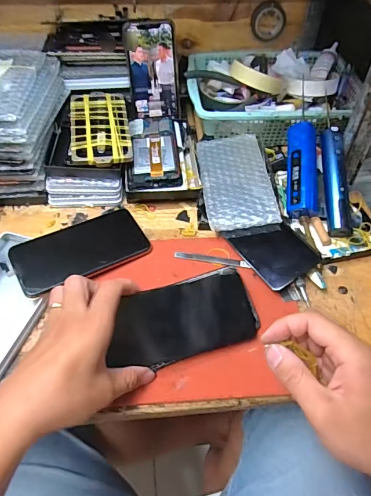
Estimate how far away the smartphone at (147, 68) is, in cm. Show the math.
Edge pixels: (148, 19), (156, 117)
True size parallel to the image plane ≈ 15.1 cm
Size in the image = √((156 - 148)² + (117 - 19)²) = 98 px
Focal length ≈ 390 px
Depth = focal length · true size / size in the image = 390 · 15.1 / 98 = 60.1 cm
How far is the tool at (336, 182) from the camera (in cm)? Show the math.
Edge pixels: (329, 127), (341, 237)
True size parallel to the image plane ≈ 14.9 cm
Size in the image = √((341 - 329)² + (237 - 127)²) = 111 px
Depth = focal length · true size / size in the image = 390 · 14.9 / 111 = 52.4 cm
